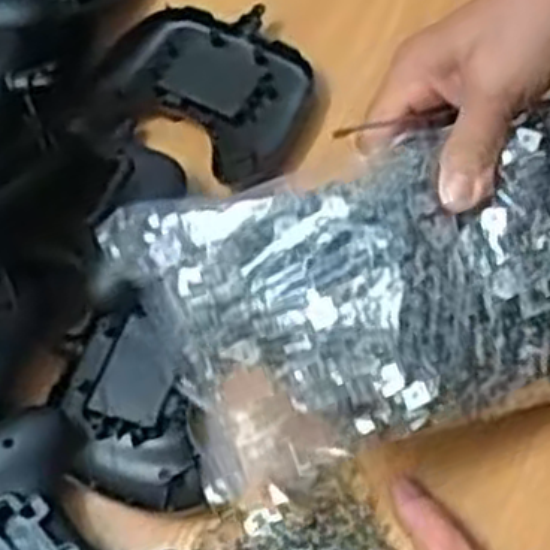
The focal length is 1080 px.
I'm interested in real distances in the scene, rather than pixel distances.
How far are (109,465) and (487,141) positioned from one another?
23.2 centimetres

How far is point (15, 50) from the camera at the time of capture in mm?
566

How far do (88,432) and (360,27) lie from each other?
0.278m

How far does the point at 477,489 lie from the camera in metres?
0.500

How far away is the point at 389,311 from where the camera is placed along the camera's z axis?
17.08 inches

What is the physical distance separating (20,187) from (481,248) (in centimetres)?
21.7

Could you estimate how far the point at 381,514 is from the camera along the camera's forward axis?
49.7 centimetres

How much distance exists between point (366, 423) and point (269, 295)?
0.067 metres

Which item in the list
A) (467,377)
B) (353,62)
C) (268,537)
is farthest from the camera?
(353,62)

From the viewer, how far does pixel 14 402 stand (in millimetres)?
535

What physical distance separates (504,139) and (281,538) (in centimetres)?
20.2

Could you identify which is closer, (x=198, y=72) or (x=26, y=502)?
(x=26, y=502)

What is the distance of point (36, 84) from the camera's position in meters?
0.551

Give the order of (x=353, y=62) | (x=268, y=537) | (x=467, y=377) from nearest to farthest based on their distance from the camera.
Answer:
1. (x=467, y=377)
2. (x=268, y=537)
3. (x=353, y=62)

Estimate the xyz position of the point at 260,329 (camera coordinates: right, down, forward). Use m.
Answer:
(-0.005, 0.022, 0.447)

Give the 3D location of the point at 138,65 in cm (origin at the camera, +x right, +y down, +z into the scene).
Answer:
(-7.8, -12.1, 62.8)

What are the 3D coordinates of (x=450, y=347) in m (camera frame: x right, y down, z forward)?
(0.072, 0.030, 0.444)

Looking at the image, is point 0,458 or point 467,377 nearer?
point 467,377

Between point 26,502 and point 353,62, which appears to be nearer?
point 26,502

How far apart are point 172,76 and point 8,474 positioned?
242 mm

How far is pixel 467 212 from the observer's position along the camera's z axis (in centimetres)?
45.0

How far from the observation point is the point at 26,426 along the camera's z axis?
1.661 ft

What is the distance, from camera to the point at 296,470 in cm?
50.5
